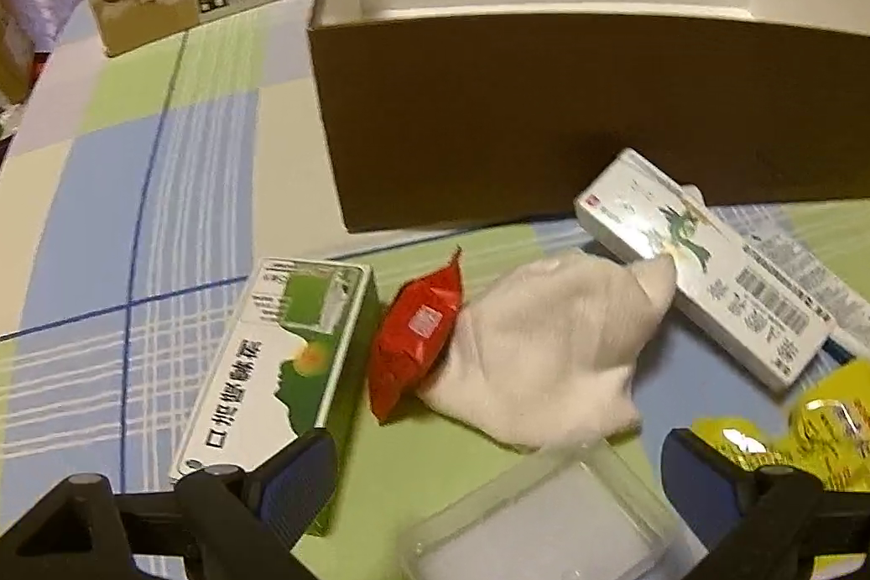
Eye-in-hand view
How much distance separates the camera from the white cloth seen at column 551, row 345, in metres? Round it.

0.24 metres.

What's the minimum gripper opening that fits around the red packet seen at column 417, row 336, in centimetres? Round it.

3 centimetres.

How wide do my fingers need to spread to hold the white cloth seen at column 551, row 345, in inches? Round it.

3 inches.

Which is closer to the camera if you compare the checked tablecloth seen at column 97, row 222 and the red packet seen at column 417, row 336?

The red packet.

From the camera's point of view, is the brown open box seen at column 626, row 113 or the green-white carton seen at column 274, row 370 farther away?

The brown open box.

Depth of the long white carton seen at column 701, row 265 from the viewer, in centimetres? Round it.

26 centimetres.

